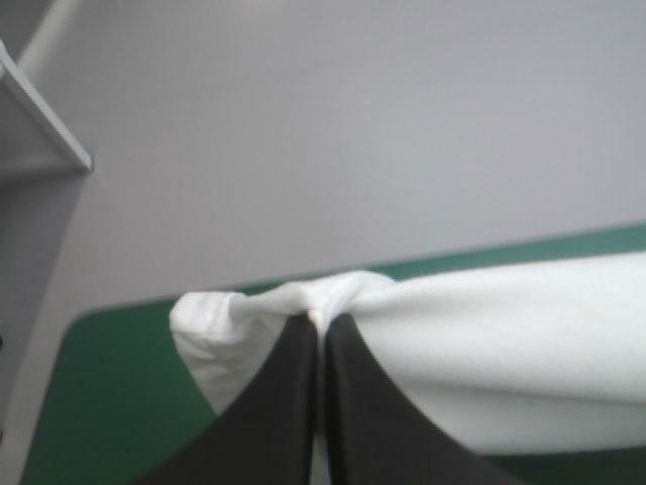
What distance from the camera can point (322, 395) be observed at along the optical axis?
0.109 metres

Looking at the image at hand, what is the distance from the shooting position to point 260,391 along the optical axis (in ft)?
0.273

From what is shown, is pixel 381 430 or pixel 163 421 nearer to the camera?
pixel 381 430

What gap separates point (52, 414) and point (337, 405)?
513 mm

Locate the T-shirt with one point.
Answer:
(505,345)

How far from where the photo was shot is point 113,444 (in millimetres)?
462

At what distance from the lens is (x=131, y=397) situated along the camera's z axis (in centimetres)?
48.8

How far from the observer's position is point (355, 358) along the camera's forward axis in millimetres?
94

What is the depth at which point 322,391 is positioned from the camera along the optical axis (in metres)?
0.108

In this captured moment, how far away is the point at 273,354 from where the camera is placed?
0.094 meters

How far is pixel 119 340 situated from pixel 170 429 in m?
0.122

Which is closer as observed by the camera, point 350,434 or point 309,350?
point 350,434

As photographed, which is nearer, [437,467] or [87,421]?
[437,467]

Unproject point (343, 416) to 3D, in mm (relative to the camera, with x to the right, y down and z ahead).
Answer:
(4, 30, 76)

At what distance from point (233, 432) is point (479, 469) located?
3.3cm

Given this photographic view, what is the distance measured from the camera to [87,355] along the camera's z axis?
1.731 feet

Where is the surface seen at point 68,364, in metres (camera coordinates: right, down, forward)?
(-0.261, 0.153, 0.526)
